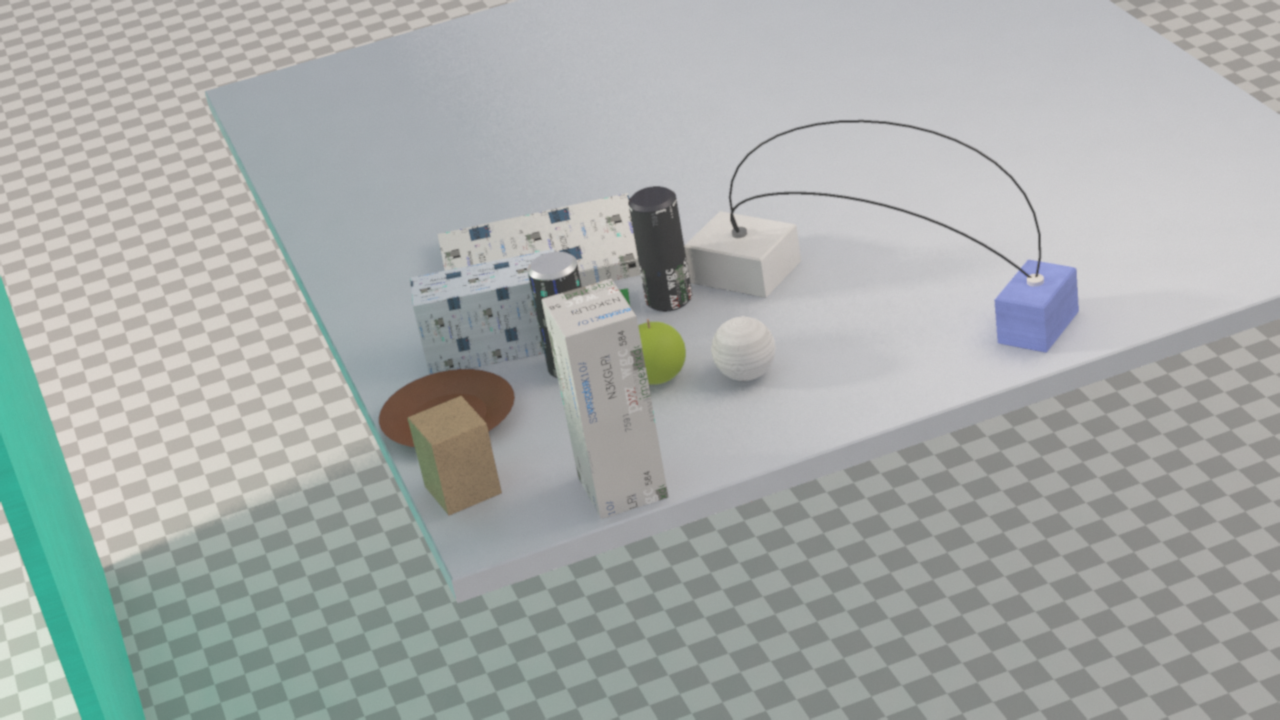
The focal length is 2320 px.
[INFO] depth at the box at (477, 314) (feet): 8.2
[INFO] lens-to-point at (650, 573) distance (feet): 11.0
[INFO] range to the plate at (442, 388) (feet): 8.2
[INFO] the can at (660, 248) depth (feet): 8.2
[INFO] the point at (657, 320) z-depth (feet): 8.4
